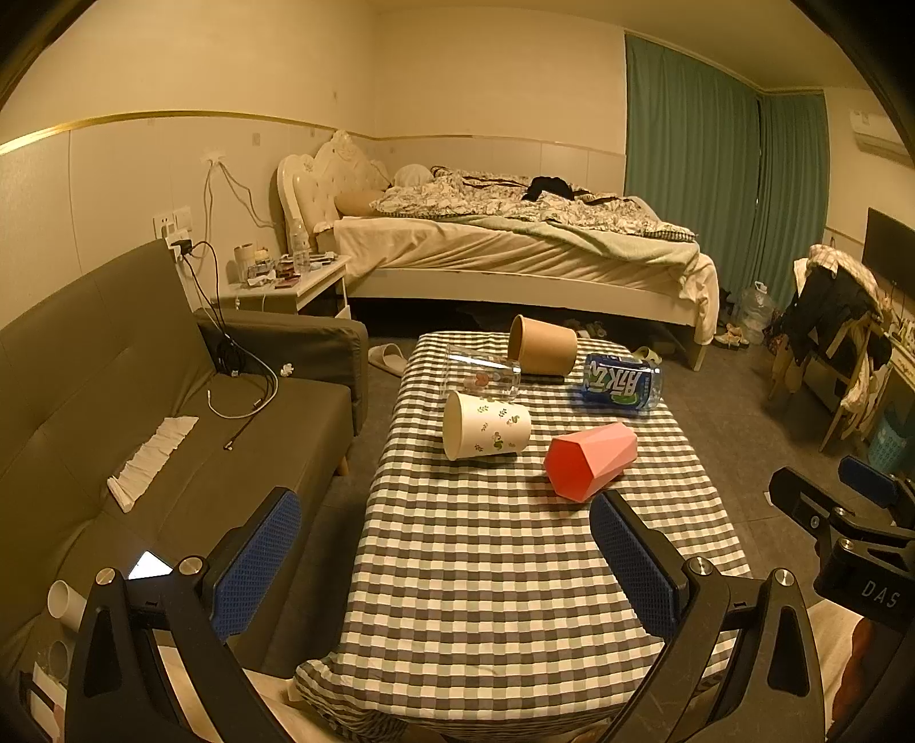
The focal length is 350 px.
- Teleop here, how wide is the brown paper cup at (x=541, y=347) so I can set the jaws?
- About 76 mm
